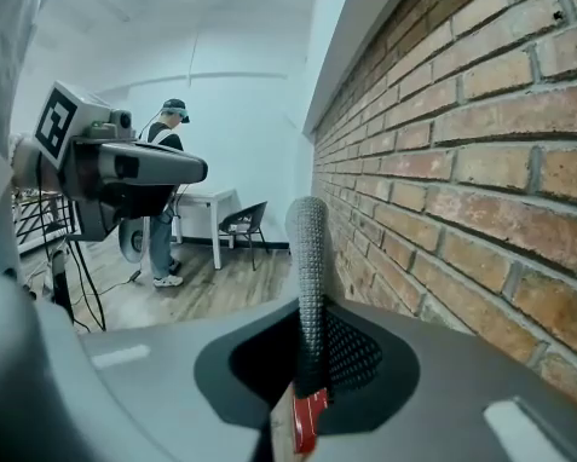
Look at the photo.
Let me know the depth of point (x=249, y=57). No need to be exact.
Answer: About 5 feet.
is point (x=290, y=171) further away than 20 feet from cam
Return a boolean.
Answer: False
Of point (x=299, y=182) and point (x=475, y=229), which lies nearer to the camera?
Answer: Closer: point (x=475, y=229)
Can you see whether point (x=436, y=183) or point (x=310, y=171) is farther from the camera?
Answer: Farther: point (x=310, y=171)
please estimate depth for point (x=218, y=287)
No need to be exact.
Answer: Estimated at 5 feet.
